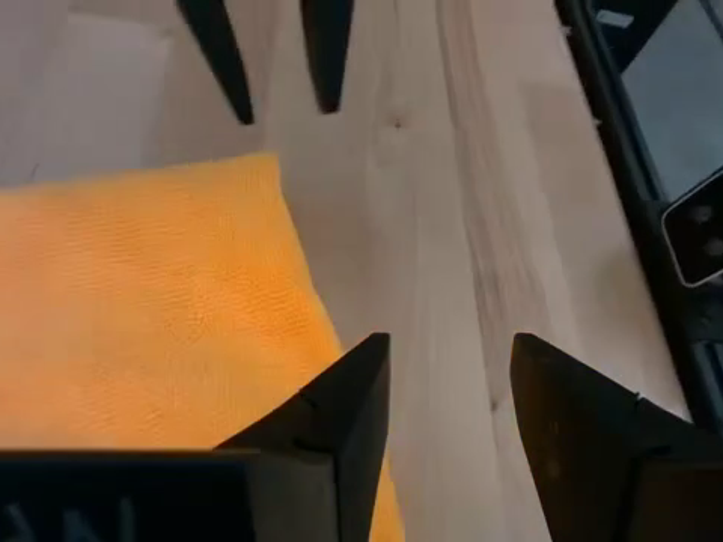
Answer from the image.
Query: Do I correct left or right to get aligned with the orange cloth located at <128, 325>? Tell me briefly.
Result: For alignment with the orange cloth located at <128, 325>, the direction of travel is left.
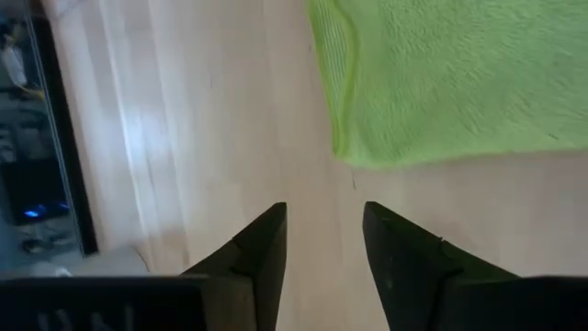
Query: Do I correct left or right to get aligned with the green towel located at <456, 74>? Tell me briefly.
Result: For alignment with the green towel located at <456, 74>, the direction of travel is right.
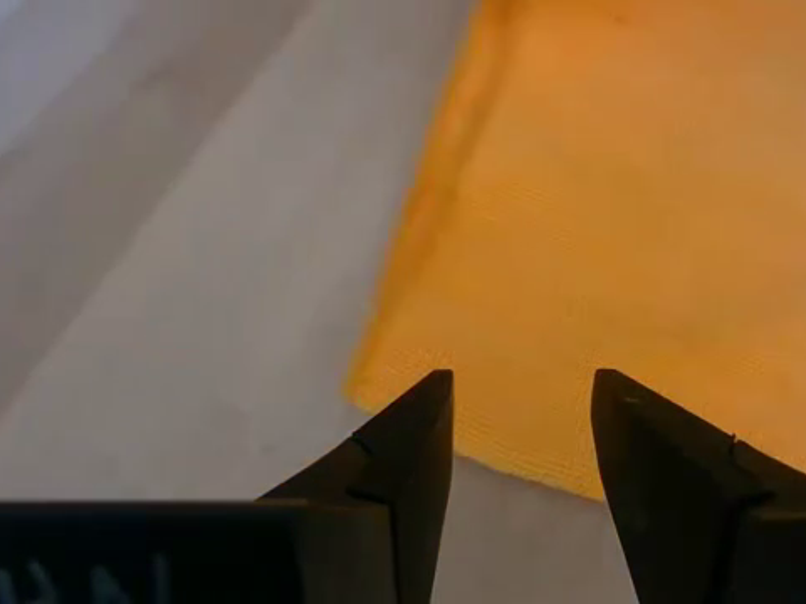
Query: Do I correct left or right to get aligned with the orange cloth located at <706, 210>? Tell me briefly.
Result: For alignment with the orange cloth located at <706, 210>, the direction of travel is right.
